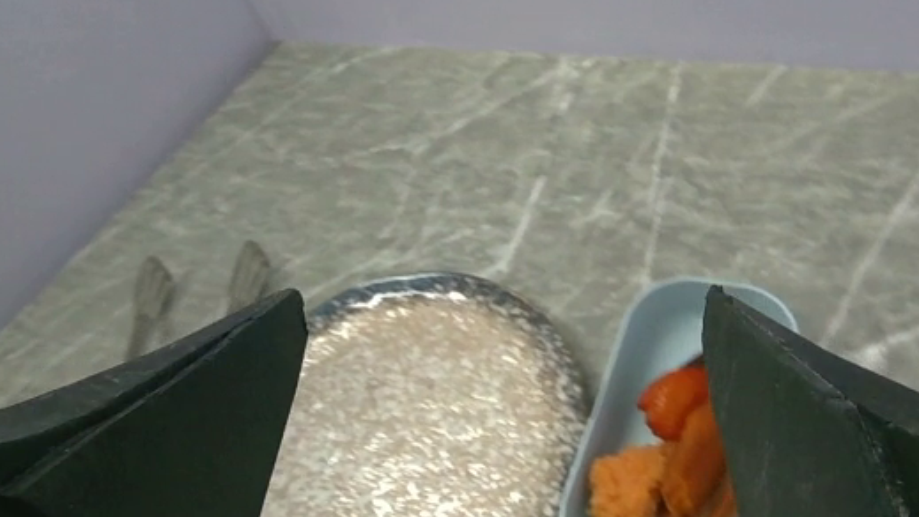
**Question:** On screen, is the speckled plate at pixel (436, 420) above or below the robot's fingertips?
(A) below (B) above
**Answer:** (A) below

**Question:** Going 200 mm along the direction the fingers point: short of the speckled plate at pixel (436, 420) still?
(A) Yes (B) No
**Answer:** (B) No

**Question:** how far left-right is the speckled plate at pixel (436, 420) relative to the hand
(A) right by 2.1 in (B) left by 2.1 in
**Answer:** (B) left by 2.1 in

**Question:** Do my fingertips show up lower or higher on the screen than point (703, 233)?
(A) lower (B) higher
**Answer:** (A) lower

